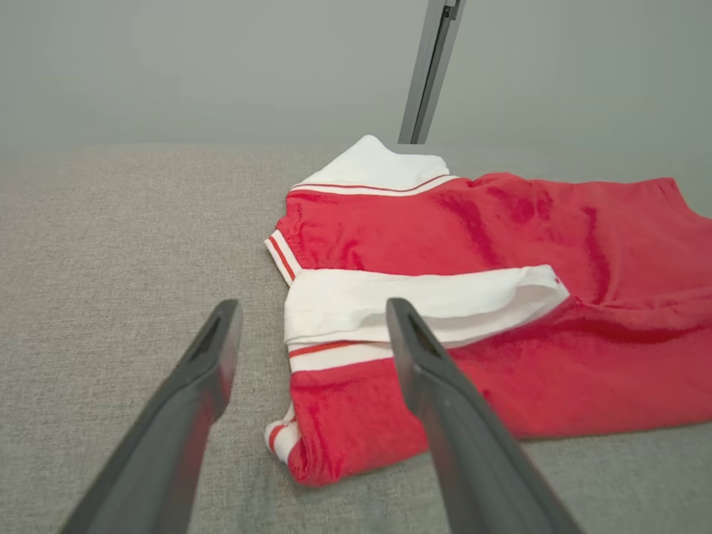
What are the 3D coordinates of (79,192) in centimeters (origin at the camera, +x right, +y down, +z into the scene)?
(-24.6, -6.6, 29.9)

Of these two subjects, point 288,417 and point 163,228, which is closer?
point 288,417

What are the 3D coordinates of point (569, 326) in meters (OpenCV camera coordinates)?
(0.123, 0.034, 0.222)

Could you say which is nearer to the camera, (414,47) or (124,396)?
(124,396)

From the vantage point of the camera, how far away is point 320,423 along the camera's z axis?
0.157 metres

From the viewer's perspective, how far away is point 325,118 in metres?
0.678

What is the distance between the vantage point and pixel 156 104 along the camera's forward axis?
58.4 centimetres

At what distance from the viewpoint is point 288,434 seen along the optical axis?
0.504ft

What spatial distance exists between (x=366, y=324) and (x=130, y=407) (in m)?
0.122

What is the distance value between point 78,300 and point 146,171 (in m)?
0.180

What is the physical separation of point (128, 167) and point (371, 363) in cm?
32.5

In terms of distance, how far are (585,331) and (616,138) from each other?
0.882 metres

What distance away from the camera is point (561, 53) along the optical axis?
0.719m

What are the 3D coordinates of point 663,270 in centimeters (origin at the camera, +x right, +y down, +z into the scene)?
(22.9, 0.2, 28.7)

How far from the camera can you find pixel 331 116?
2.230ft

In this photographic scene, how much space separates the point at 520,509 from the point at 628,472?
0.186 meters

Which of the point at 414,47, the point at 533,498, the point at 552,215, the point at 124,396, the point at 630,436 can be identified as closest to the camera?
the point at 533,498

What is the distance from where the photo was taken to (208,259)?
0.243 meters

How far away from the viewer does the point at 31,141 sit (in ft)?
1.854

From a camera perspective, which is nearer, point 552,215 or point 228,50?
point 552,215

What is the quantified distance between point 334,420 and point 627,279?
0.781 feet

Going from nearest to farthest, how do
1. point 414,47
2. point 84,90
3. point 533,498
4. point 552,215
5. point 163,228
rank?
point 533,498 < point 163,228 < point 552,215 < point 84,90 < point 414,47

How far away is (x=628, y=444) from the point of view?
19.7 cm
